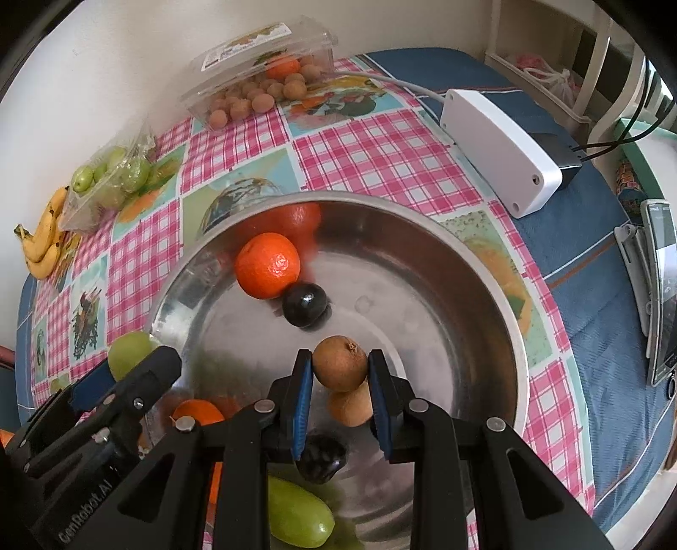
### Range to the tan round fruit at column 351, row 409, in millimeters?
121 mm.

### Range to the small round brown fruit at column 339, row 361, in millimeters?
109 mm.

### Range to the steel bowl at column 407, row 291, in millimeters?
152 mm.

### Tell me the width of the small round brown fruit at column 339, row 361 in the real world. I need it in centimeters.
2.6 cm.

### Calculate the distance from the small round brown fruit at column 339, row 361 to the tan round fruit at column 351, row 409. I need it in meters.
0.032 m.

